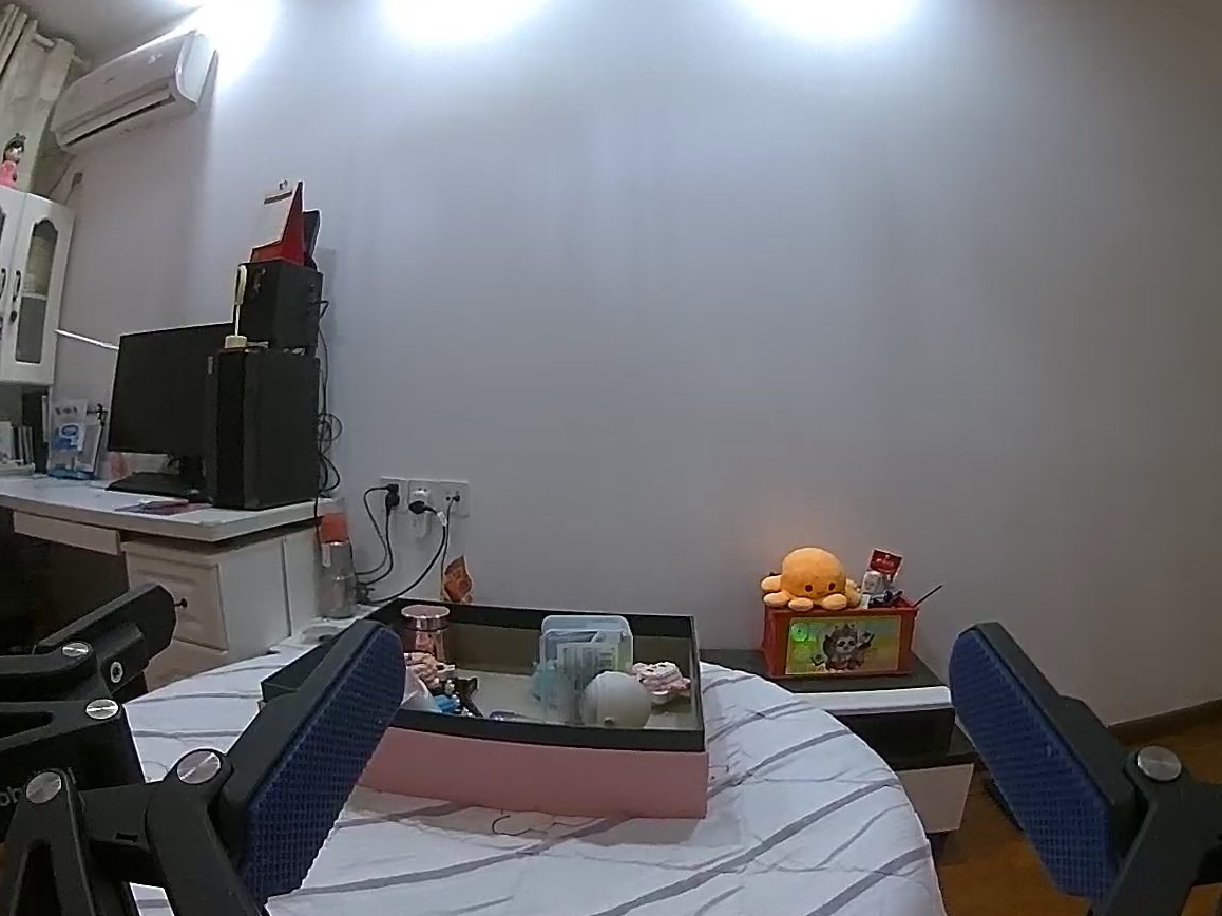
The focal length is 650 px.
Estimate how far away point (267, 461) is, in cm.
128.6
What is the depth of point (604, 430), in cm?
155.0
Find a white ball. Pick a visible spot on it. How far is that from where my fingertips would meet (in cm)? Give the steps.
Where the fingertips would meet: at (678, 623), depth: about 12.9 cm
White ball: at (614, 699), depth: about 35.8 cm
Forward = object depth - fingertip depth = 35.8 - 12.9 = 22.9 cm
Right of the fingertips: about -3.5 cm
Down from the fingertips: about 11.2 cm
Distance = sqrt(forward^2 + right^2 + down^2) = sqrt(22.9^2 + (-3.5)^2 + 11.2^2) = 25.7 cm
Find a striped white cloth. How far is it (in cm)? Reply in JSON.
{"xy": [579, 913], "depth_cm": 23.5}
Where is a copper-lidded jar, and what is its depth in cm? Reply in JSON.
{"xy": [425, 630], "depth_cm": 51.4}
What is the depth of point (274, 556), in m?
1.247
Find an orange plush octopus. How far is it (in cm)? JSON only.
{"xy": [812, 578], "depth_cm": 134.3}
